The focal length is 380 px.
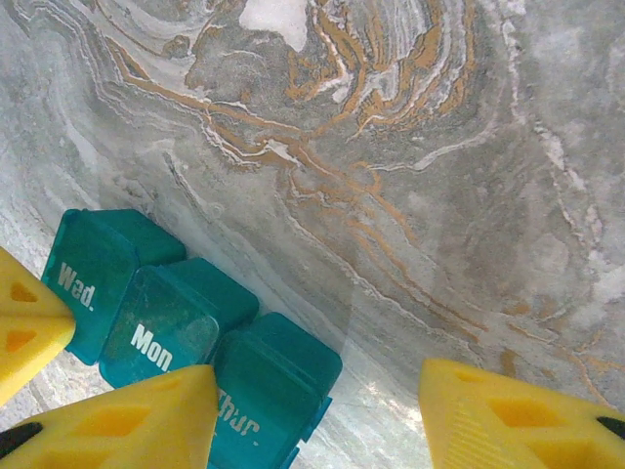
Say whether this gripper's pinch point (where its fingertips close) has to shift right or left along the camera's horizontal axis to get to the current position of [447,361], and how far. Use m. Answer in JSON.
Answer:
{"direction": "right", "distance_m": 0.030}

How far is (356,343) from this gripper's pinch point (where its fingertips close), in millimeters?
16

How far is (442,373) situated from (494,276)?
0.089ft

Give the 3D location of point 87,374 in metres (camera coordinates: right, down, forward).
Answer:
(-0.085, 0.053, 0.142)

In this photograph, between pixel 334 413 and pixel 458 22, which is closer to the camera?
pixel 458 22

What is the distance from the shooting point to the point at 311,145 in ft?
0.34

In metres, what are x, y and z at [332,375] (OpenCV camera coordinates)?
(0.005, 0.037, 0.099)

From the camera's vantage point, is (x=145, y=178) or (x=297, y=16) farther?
(x=145, y=178)

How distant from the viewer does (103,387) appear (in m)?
0.14

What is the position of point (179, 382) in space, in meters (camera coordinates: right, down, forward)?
(-0.028, 0.031, 0.079)

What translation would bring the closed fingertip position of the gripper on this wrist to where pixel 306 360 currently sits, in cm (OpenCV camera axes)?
(-0.3, -0.3, 0.4)

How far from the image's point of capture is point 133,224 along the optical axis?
11.3 cm

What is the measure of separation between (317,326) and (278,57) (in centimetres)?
7.5

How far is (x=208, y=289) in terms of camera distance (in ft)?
0.34

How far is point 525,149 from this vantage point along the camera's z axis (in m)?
0.09

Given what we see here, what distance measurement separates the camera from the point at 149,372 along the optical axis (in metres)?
0.10

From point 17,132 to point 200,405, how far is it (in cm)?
12.9

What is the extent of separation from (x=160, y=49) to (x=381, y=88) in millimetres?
70

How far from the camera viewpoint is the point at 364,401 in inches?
4.16

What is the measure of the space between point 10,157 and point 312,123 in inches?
4.82

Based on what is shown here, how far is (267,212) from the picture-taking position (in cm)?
10.9

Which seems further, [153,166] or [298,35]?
[153,166]

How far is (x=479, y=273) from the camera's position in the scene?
92mm

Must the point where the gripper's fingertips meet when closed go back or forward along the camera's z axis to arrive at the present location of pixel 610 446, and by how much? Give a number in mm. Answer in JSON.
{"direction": "back", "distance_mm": 38}

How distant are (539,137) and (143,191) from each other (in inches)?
4.46
